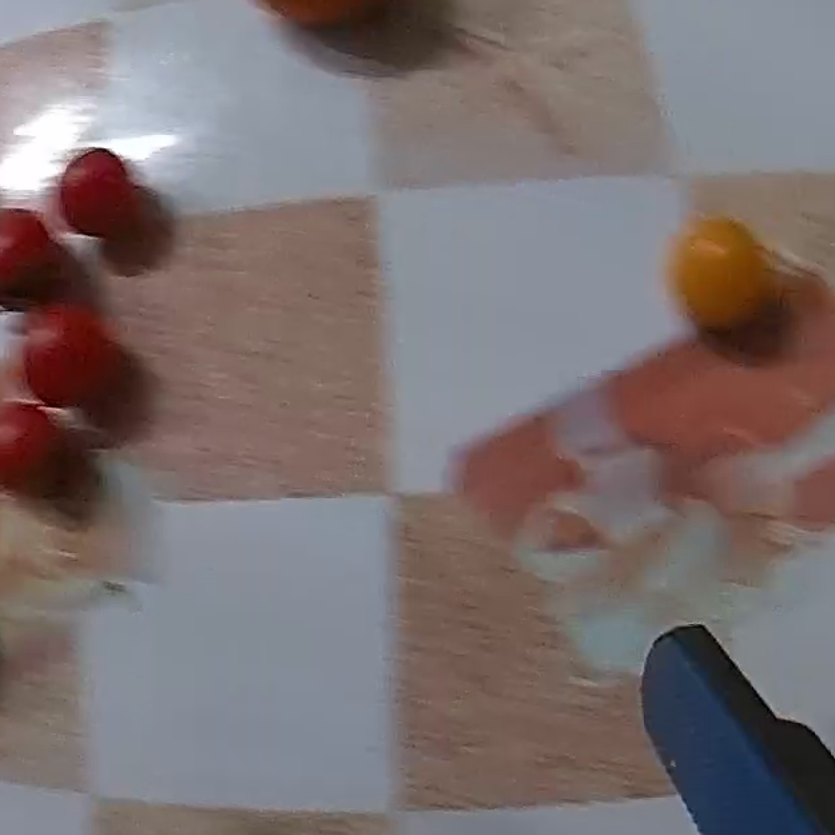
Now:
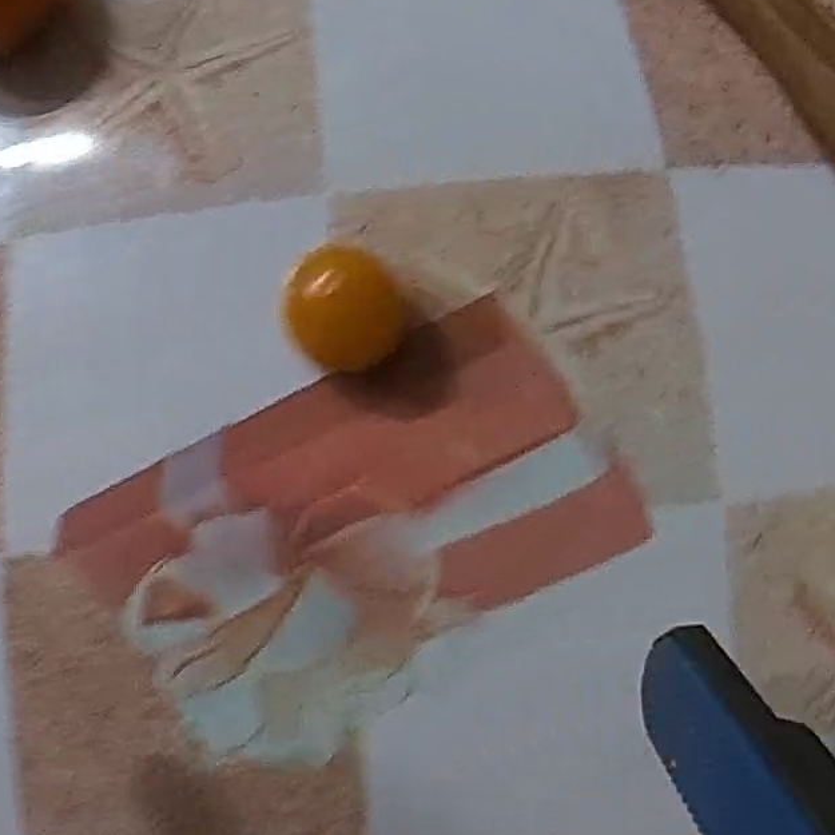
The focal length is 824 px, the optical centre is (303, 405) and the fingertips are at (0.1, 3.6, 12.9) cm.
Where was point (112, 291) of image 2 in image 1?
[487, 247]
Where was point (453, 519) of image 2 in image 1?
[800, 455]
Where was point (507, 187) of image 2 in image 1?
[813, 180]
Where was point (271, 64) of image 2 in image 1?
[609, 55]
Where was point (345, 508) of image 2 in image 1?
[718, 445]
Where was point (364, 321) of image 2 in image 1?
[737, 283]
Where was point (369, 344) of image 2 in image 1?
[739, 303]
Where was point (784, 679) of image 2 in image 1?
out of view
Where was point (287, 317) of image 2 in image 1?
[671, 277]
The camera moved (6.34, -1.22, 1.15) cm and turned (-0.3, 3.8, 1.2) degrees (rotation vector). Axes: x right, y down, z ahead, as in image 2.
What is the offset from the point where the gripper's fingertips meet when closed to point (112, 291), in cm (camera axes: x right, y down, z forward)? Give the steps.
Match in image 1: (487, 247)
Lens distortion: small
Corrected for the turn = (487, 247) rotated by (0.3, -3.8, -1.2) degrees = (427, 241)
Shift in x = 427 - 112 = 315 px
Pixels from centre = 427 - 303 = 124 px
Depth = (focal length * move right - pixels from centre * move ahead) / shift = (824 * 6.34 - 124 * 1.15) / 315 = (5224.16 - 142.6) / 315 = 5081.56 / 315 = 16.1 cm
Right of the camera = (x - centre x) * depth / focal length = (112 - 303) * 16.1 / 824 = -3.7 cm
Down from the camera = (y - centre y) * depth / focal length = (291 - 405) * 16.1 / 824 = -2.2 cm
Offset = (right, down, depth) - fingertips = (-3.7, -2.2, 16.1) - (0.1, 3.6, 12.9) = (-3.8, -5.8, 3.2) cm
Is that point where the fingertips would close? no
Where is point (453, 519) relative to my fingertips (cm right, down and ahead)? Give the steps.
Match in image 1: (800, 455)
Lens distortion: too large to triangulate
Depth by eye ~ 13.7 cm
Right of the camera = (x - centre x) * depth / focal length = (453 - 303) * 13.7 / 824 = 2.5 cm
Down from the camera = (y - centre y) * depth / focal length = (519 - 405) * 13.7 / 824 = 1.9 cm
Offset = (right, down, depth) - fingertips = (2.5, 1.9, 13.7) - (0.1, 3.6, 12.9) = (2.4, -1.7, 0.8) cm
Is that point where the fingertips would close? maybe
